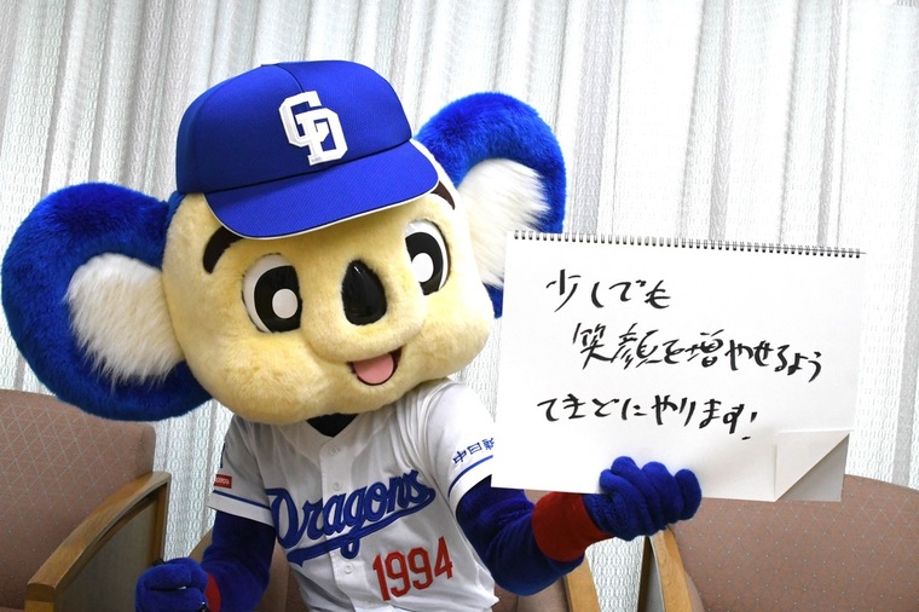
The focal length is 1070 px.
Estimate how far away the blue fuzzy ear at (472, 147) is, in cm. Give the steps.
Opposite edges: (415, 135), (565, 213)
Actual size ≈ 25.7 cm
Apparent size = √((565 - 415)² + (213 - 135)²) = 169 px
Distance from the camera = focal length · actual size / apparent size = 1070 · 25.7 / 169 = 162.7 cm
